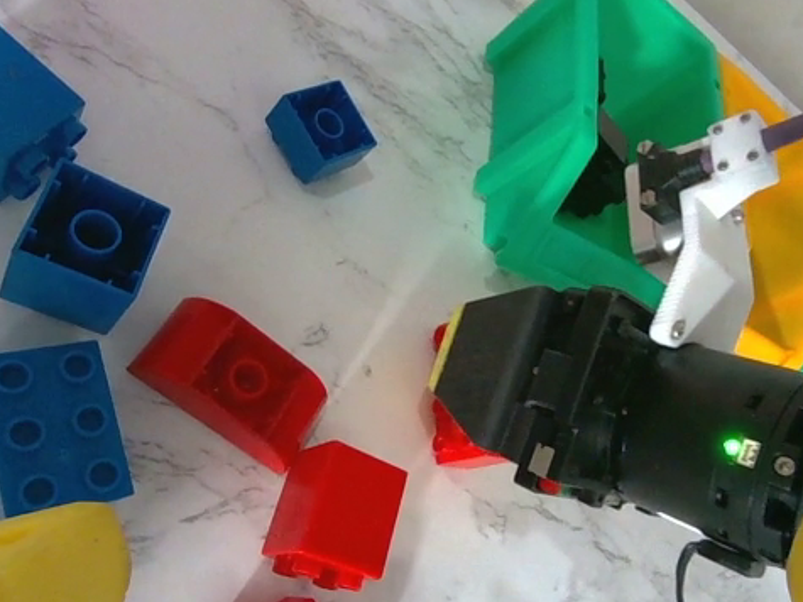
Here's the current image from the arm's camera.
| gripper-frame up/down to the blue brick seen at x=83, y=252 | 3 mm up |
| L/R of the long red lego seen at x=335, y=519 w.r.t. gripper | left |
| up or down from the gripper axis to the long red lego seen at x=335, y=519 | down |
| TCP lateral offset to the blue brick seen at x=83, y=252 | 104 mm to the left |
